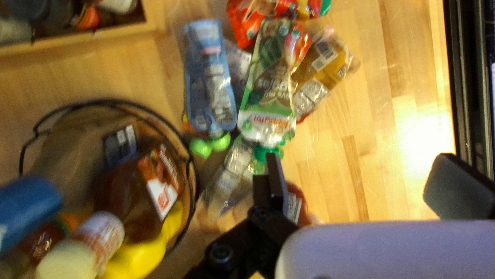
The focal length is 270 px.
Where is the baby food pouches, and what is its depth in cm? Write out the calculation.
Pixel: (211, 77)
Edges: (205, 20), (214, 150)
Size in the image = √((214 - 205)² + (150 - 20)²) = 130 px
True size ≈ 15.6 cm
Depth = focal length · true size / size in the image = 270 · 15.6 / 130 = 32.4 cm
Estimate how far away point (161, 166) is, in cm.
31.6
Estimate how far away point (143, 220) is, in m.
0.271
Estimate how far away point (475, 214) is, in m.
0.118
